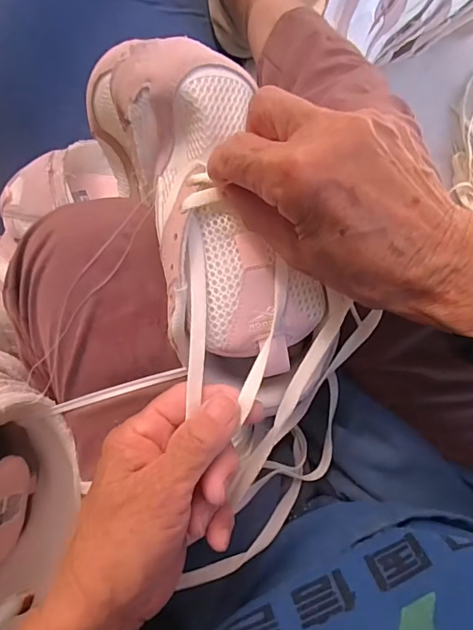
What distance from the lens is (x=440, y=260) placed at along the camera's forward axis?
0.581 feet

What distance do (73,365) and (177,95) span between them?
6.55 inches

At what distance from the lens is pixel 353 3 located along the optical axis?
1.508 feet

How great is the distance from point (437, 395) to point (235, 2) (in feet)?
1.574

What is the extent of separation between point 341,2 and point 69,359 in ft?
1.462

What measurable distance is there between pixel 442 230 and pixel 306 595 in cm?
19.0

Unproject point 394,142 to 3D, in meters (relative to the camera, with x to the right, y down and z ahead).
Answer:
(0.065, -0.071, 0.184)

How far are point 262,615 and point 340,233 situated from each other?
195 mm

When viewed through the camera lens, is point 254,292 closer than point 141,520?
No

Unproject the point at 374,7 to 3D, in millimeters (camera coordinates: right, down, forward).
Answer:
(145, -324, 471)

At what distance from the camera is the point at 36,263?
28.3cm

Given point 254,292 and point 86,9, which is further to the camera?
point 86,9

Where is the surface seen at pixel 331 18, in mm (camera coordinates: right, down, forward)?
(99, -309, 467)

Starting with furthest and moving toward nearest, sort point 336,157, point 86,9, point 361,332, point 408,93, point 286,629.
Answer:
point 408,93, point 86,9, point 361,332, point 286,629, point 336,157

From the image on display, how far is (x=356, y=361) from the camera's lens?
301 millimetres

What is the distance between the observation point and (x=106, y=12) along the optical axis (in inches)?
22.85

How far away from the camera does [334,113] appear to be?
0.177m

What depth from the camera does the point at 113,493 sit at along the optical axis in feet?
0.637

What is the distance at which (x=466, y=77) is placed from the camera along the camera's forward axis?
0.619m

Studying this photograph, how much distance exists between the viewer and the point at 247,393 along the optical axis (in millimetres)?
227

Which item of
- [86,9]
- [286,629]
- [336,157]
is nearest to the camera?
[336,157]

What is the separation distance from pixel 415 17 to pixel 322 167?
1.538 feet

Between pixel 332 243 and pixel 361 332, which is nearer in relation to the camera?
pixel 332 243
